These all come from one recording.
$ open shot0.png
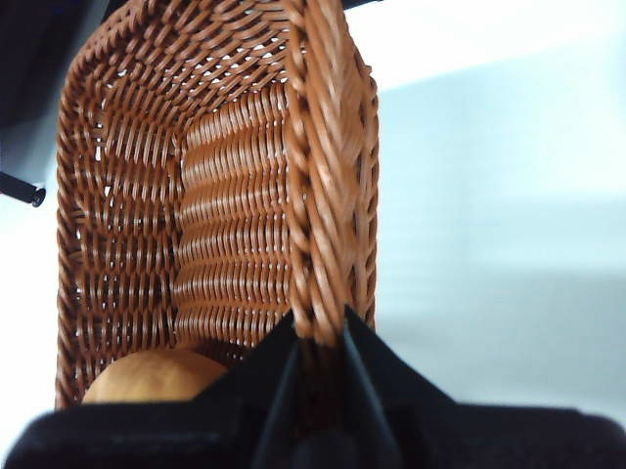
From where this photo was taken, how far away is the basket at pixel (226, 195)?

23.1 cm

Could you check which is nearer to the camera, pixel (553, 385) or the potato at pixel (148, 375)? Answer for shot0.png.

the potato at pixel (148, 375)

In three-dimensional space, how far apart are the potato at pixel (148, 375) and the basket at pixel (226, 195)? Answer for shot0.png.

9.4 cm

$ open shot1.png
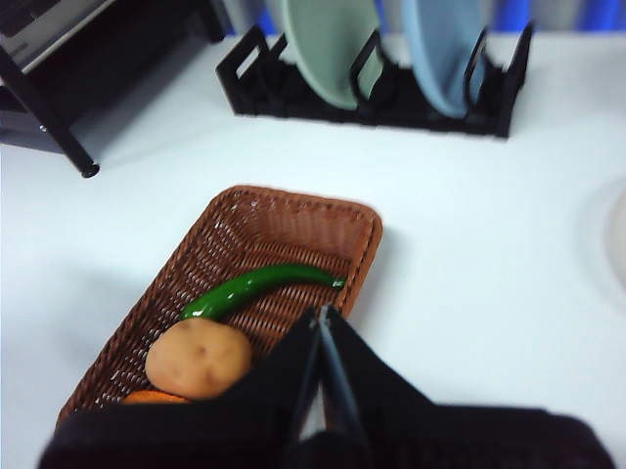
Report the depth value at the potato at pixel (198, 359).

34.8 cm

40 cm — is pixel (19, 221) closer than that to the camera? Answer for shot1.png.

no

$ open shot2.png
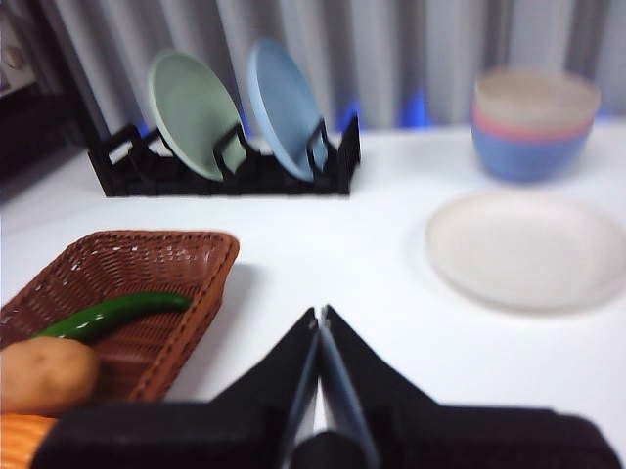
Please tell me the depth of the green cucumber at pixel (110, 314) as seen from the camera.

41.7 cm

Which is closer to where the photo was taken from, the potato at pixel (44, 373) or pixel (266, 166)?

the potato at pixel (44, 373)

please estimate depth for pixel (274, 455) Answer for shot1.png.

6.2 cm

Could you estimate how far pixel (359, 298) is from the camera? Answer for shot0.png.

13.5 cm

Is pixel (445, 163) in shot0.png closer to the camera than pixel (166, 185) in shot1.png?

yes

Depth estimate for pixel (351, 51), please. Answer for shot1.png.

61.0 cm

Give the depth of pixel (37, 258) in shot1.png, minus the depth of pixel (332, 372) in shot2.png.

46.7 cm

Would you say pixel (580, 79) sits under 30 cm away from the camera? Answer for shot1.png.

no

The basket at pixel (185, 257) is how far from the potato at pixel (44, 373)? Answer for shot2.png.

17.9 cm

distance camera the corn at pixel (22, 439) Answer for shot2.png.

28.9 cm

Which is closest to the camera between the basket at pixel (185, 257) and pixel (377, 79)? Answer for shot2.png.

the basket at pixel (185, 257)

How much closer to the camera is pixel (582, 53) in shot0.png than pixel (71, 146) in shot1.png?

33.4 cm

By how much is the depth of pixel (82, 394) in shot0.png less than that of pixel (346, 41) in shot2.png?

53.5 cm

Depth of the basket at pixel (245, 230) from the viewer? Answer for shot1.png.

48.8 cm

